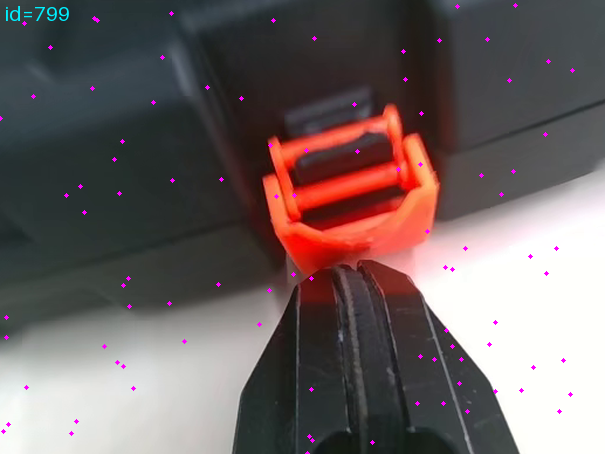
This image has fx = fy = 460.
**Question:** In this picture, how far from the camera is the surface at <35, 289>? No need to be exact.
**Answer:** about 9 centimeters

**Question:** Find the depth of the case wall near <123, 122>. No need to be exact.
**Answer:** about 7 centimeters

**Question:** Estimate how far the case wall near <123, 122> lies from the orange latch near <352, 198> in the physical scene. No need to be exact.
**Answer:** about 4 centimeters

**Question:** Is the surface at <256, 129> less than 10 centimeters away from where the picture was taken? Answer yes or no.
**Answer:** yes

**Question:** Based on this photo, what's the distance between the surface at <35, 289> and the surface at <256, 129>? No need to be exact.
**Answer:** about 6 centimeters

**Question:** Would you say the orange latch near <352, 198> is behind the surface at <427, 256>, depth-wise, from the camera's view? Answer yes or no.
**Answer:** no

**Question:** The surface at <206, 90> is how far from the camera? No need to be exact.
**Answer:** about 7 centimeters

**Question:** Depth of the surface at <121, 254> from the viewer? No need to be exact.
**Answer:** about 9 centimeters

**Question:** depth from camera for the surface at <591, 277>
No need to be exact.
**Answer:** about 10 centimeters

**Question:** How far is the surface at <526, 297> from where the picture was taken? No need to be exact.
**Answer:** about 10 centimeters

